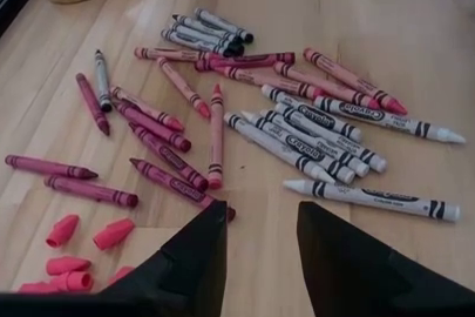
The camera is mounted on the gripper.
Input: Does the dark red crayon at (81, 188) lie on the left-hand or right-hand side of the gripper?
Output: left
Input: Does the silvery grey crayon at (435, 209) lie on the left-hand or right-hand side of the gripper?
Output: right
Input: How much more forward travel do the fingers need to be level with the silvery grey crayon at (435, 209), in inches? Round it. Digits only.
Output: 3
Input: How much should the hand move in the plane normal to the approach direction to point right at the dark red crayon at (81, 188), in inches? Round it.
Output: left 4, then down 2
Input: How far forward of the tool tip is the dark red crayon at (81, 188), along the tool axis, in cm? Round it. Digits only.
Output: 14
